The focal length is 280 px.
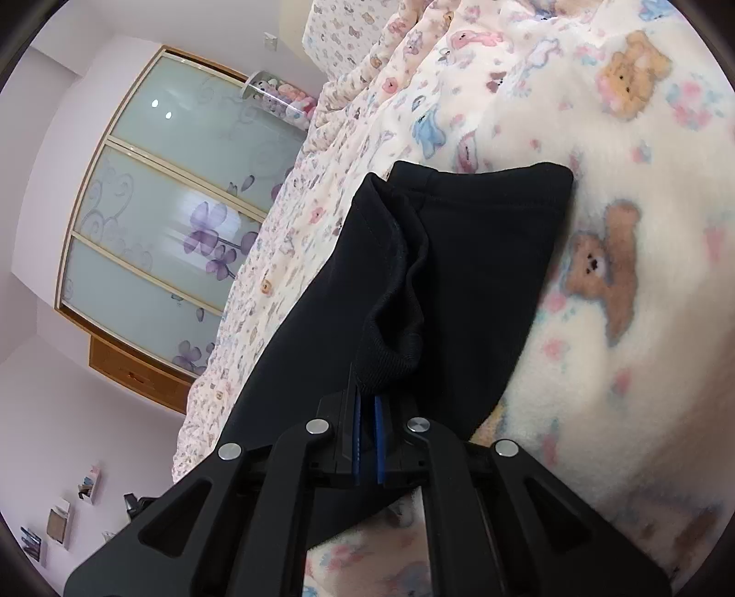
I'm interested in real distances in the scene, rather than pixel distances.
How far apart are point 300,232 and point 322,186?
0.079 m

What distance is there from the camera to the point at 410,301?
0.113 metres

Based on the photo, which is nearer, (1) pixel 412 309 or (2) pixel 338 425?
(2) pixel 338 425

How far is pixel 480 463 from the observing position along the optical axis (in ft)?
0.210

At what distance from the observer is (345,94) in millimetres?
627

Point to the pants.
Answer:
(459, 256)

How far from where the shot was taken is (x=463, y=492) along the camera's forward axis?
4.9 centimetres

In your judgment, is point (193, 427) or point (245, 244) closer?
point (193, 427)

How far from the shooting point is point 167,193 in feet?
5.431

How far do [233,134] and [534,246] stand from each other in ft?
7.477

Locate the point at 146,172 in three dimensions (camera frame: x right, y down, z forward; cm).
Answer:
(-171.6, -98.4, 152.3)

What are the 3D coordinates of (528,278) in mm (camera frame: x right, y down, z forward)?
(53, -7, 82)

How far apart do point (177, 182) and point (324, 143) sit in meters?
1.644

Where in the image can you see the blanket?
[643, 322]

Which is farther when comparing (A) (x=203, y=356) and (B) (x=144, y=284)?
(A) (x=203, y=356)

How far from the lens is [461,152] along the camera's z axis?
0.132m

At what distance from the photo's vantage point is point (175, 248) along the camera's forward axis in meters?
1.815

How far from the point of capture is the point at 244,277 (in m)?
1.104

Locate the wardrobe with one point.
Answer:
[161,220]

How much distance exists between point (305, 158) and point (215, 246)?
143.3 centimetres
